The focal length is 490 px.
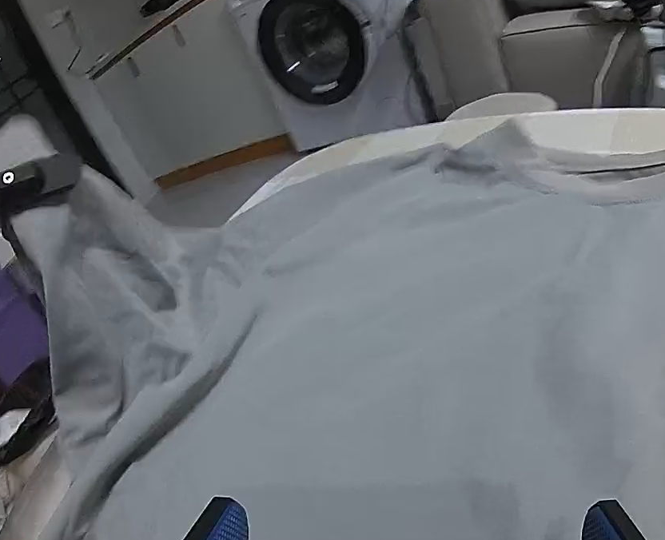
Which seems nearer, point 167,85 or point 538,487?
point 538,487

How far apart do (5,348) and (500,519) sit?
158.6 cm

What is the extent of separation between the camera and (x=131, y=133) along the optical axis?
270.5 cm

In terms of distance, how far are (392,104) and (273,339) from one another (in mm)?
1681

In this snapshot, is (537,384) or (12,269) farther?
(12,269)

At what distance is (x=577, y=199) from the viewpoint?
243 millimetres

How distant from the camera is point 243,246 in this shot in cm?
33.7

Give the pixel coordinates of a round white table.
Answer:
(360, 144)

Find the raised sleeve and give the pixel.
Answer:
(105, 284)

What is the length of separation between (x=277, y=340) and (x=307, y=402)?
5.1 centimetres

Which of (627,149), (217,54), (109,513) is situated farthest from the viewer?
(217,54)

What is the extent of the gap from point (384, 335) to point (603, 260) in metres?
0.105

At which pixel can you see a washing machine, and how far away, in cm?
(312, 53), 187.7 cm

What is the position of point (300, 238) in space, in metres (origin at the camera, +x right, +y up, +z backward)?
(-0.021, 0.021, -0.319)

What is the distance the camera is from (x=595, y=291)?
0.183 metres

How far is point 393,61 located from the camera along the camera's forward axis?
164.5 centimetres

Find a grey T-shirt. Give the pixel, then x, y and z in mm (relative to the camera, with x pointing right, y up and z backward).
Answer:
(472,348), at (55, -30, -186)

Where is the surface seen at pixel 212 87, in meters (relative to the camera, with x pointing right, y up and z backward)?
(-0.600, 0.906, -2.242)

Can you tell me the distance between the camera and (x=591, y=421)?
0.137 m

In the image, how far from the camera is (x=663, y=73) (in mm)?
614

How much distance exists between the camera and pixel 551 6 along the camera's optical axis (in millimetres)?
1283
